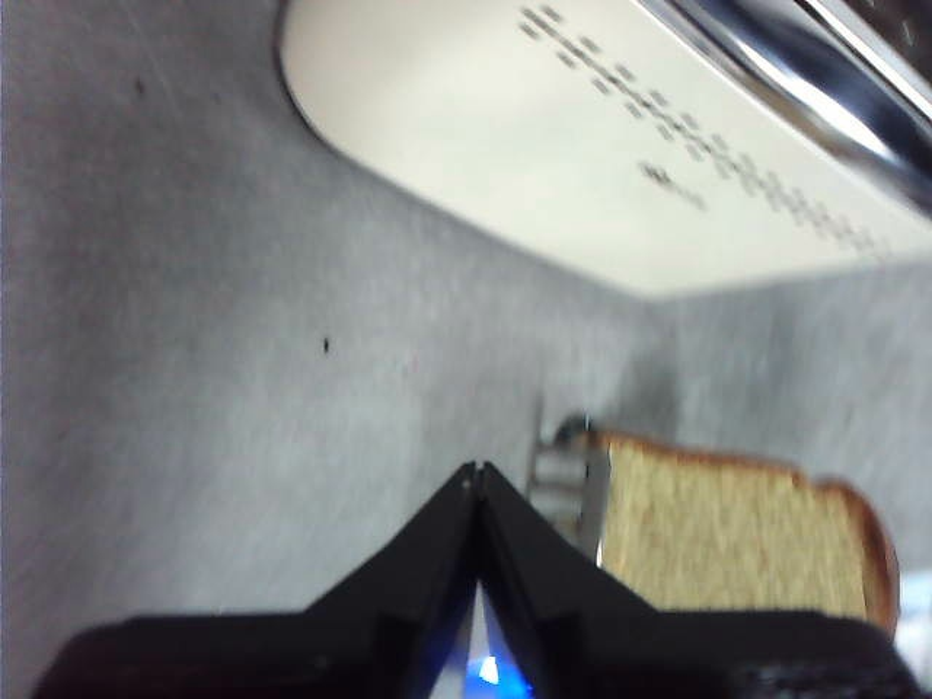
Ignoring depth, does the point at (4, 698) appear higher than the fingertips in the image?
No
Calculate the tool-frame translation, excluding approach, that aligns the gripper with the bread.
Right by 10.6 cm, down by 11.3 cm
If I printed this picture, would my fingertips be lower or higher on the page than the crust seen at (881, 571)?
Higher
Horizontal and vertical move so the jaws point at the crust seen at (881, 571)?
Right by 15.3 cm, down by 9.5 cm
